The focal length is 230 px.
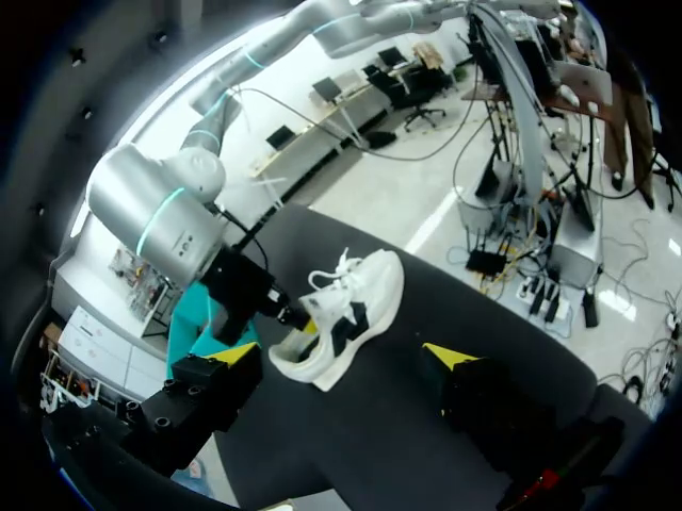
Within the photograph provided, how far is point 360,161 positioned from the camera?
276.9 cm

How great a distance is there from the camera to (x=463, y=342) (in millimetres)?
283

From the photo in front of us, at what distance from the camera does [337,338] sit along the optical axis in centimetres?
33.5

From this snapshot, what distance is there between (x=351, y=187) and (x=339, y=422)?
94.87 inches

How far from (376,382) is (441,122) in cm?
303.2

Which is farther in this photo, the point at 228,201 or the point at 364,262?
the point at 228,201

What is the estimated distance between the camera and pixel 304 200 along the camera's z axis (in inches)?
117.86

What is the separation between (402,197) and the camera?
183.8cm

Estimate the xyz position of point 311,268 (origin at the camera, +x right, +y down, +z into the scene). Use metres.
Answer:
(-0.080, 0.020, 0.601)

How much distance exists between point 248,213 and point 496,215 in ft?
9.756

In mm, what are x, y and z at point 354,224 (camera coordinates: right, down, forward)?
(113, -333, 2001)

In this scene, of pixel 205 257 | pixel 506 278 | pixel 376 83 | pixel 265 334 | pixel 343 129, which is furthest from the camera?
pixel 343 129

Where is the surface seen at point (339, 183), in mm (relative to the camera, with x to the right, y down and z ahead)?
(-28, -968, 2694)

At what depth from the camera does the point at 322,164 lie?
339.4 cm

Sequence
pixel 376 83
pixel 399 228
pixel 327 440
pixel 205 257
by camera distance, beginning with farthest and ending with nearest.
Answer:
pixel 376 83 > pixel 399 228 > pixel 327 440 > pixel 205 257

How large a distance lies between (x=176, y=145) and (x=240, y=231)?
5.301 ft

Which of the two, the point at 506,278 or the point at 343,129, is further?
the point at 343,129

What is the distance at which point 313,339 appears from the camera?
375 millimetres

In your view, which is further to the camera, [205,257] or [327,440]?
[327,440]

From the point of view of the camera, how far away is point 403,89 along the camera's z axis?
2286 millimetres

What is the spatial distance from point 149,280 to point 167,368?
289.5 centimetres

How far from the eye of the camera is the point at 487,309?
287 millimetres

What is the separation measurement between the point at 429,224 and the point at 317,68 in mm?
3088
